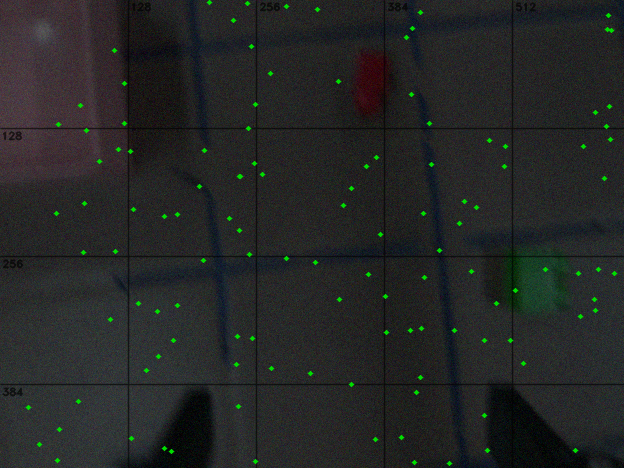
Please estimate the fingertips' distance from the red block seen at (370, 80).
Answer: It measures 36.8 centimeters.
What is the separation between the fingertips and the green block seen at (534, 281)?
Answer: About 36.6 centimeters straight-line.
